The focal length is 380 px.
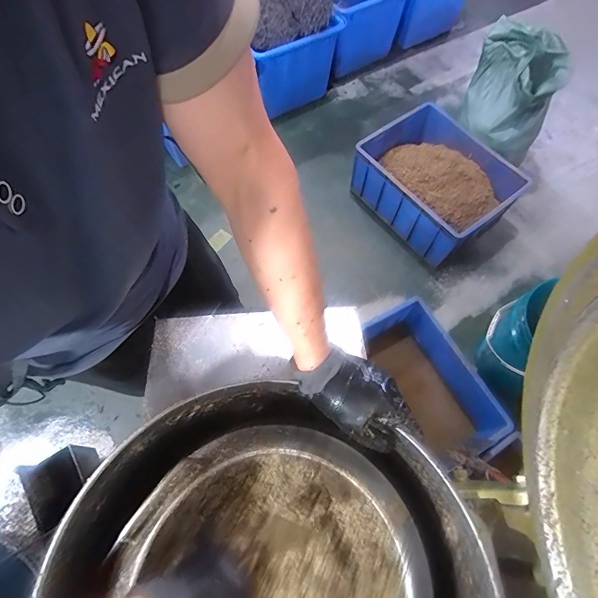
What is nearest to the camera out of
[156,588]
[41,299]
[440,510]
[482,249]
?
[41,299]

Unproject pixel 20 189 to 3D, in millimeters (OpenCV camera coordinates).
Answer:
(-158, -62, 215)

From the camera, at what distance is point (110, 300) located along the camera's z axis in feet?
1.209

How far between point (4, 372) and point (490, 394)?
115.9cm

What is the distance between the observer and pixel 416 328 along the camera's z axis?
1.331 meters

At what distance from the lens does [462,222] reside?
55.73 inches

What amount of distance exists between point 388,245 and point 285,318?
1.301 metres

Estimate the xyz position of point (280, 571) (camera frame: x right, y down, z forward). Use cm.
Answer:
(-2.6, 39.1, 54.4)

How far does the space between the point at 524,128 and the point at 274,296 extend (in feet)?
4.660

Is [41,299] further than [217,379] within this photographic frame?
No

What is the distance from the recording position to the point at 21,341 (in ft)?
0.949

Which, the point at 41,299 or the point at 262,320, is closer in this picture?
the point at 41,299

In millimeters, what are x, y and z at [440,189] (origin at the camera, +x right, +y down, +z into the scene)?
(512, -396, 1375)

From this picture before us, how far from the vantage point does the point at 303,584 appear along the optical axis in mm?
536

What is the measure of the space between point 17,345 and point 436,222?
4.098ft

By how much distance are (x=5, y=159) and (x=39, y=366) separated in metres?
0.380

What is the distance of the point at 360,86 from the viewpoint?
6.101ft

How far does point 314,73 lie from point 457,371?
57.73 inches

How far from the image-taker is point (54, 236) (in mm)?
253

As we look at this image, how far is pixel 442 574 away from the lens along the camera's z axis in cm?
51.6

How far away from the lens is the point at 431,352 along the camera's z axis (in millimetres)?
1308

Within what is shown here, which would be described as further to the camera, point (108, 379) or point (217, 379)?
point (108, 379)

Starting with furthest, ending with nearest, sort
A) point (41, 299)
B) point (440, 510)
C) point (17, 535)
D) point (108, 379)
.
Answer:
point (17, 535)
point (108, 379)
point (440, 510)
point (41, 299)
